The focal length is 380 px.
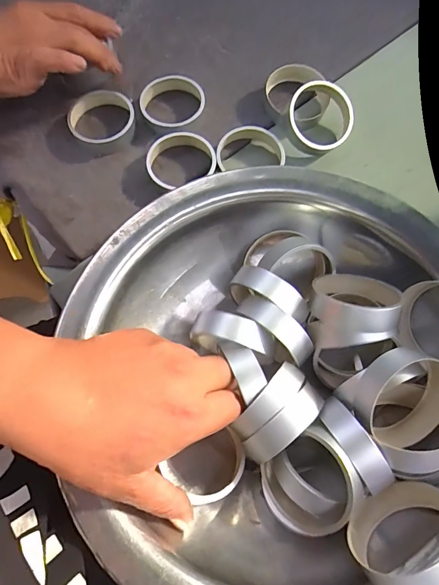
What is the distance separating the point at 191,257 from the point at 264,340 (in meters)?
0.094

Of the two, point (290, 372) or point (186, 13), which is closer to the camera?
point (290, 372)

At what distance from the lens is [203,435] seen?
21.9cm

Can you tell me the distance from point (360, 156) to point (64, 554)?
0.393m

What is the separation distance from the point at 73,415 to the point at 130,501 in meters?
0.070

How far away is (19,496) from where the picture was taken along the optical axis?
9.16 inches

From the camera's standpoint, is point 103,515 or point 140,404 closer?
point 140,404

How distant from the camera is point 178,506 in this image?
0.772 ft

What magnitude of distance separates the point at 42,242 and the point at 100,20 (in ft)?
0.952

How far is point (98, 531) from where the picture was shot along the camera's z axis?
0.222m

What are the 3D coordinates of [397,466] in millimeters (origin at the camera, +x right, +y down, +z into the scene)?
(110, 107, 233)

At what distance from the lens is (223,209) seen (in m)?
0.305

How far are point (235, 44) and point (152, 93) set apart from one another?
110 mm

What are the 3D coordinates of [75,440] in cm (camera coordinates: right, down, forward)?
(-7.2, 7.5, 18.9)

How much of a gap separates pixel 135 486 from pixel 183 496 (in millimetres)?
41

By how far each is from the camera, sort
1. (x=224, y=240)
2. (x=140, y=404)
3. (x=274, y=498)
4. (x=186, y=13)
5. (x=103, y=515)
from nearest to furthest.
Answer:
(x=140, y=404), (x=103, y=515), (x=274, y=498), (x=224, y=240), (x=186, y=13)

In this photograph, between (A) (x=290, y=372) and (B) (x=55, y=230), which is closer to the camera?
(A) (x=290, y=372)

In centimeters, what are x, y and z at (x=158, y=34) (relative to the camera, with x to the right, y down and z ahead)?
(-6.8, -28.9, 42.1)

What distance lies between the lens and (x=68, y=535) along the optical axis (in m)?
0.232

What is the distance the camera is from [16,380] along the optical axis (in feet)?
0.632

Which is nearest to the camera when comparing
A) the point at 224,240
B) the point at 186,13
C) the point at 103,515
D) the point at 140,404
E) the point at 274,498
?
the point at 140,404

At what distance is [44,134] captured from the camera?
39.3 cm

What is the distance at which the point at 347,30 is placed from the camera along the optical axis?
1.340ft
